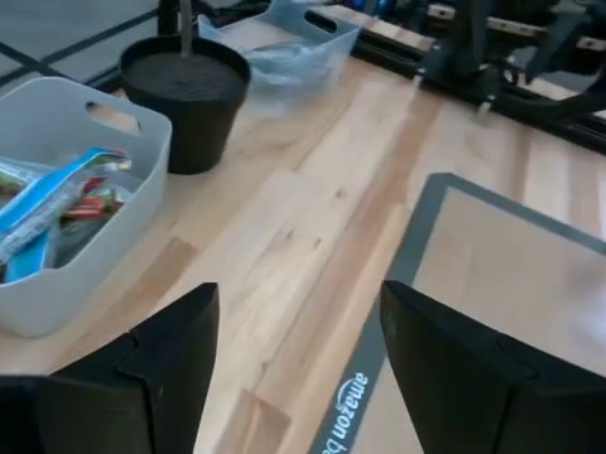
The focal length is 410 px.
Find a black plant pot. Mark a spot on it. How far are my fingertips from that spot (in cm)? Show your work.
Where the fingertips would meet: pixel (303, 302), depth ≈ 11.0 cm
Black plant pot: pixel (200, 109), depth ≈ 35.3 cm
Forward = object depth - fingertip depth = 35.3 - 11.0 = 24.3 cm
Right of the fingertips ≈ -6.7 cm
Down from the fingertips ≈ -12.5 cm
Total distance = sqrt(forward^2 + right^2 + down^2) = sqrt(24.3^2 + (-6.7)^2 + (-12.5)^2) = 28.1 cm
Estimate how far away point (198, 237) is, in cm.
37.5
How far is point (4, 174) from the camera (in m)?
0.318
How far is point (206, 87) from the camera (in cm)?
38.7
